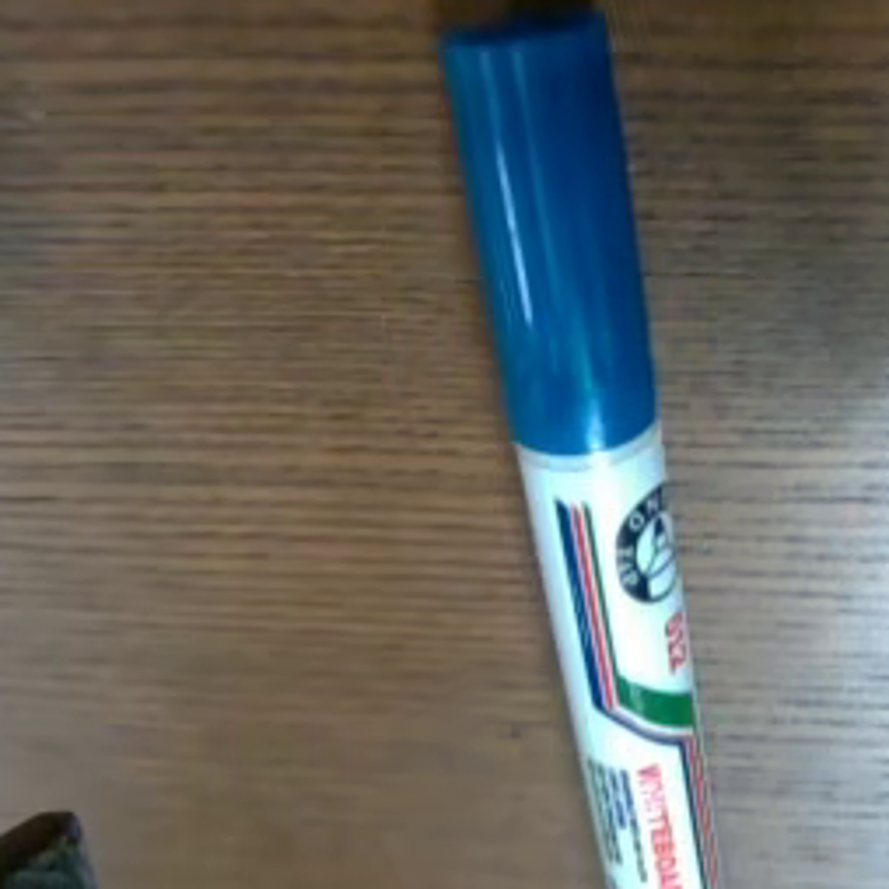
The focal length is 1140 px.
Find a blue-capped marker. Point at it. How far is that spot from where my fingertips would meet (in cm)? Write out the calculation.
Where the fingertips would meet: pixel (593, 872), depth ≈ 9.5 cm
Blue-capped marker: pixel (523, 68), depth ≈ 9.1 cm
Forward = object depth − fingertip depth = 9.1 − 9.5 = -0.4 cm
Right of the fingertips ≈ -0.6 cm
Down from the fingertips ≈ -6.6 cm
Total distance = √(forward² + right² + down²) = √((-0.4)² + (-0.6)² + (-6.6)²) = 6.6 cm
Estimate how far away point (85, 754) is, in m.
0.160
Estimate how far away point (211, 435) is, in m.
0.130
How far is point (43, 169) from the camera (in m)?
0.114
